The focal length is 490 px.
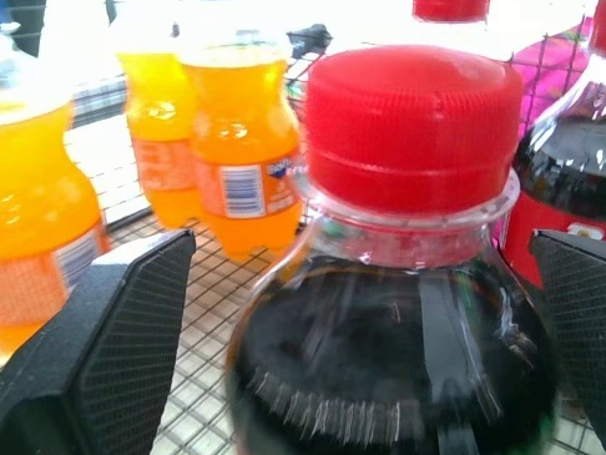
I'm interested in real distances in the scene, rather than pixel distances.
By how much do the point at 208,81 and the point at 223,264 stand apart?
0.110 m

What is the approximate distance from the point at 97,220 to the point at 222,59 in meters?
0.099

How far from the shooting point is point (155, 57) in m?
0.279

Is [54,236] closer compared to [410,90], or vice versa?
[410,90]

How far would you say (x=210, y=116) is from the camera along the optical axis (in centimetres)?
26.6

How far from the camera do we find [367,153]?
6.3cm

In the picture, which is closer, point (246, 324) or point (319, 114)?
point (319, 114)

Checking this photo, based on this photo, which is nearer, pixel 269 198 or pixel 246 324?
pixel 246 324

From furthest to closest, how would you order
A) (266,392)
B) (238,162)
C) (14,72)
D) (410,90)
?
1. (238,162)
2. (14,72)
3. (266,392)
4. (410,90)

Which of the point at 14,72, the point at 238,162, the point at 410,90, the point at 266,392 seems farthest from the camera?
the point at 238,162

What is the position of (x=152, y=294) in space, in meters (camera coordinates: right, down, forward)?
(-0.024, 0.011, 0.079)

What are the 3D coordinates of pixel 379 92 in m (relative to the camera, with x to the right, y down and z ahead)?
(0.009, -0.017, 0.060)

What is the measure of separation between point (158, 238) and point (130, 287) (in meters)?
0.021

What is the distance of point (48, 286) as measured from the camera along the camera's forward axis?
0.210m

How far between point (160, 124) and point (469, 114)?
257mm

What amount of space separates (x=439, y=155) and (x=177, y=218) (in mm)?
286

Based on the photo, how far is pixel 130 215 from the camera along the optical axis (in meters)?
0.339

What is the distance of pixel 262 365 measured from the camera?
0.269ft

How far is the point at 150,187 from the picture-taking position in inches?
12.46

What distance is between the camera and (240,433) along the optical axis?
90 millimetres

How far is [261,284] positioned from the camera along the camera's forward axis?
0.101 metres

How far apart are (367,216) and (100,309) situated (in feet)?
0.127

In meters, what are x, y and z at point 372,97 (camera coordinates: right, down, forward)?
(0.009, -0.016, 0.060)
